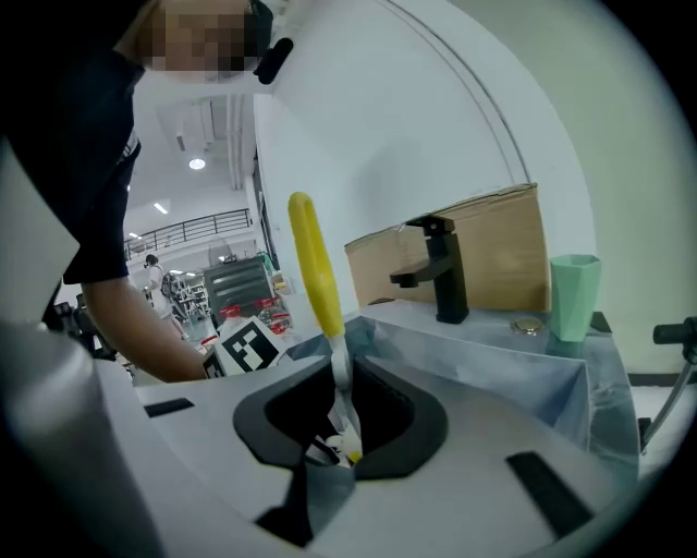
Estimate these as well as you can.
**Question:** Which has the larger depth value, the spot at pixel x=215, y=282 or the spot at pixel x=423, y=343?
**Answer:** spot at pixel x=215, y=282

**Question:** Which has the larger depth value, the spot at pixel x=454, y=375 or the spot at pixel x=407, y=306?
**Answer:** spot at pixel x=407, y=306

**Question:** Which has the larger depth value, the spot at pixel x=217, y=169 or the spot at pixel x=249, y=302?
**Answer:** spot at pixel x=217, y=169

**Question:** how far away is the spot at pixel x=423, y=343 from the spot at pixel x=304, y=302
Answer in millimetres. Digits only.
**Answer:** 993

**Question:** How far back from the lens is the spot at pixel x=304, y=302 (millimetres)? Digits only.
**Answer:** 1145

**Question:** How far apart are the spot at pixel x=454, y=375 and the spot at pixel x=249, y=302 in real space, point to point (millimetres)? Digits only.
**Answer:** 1318

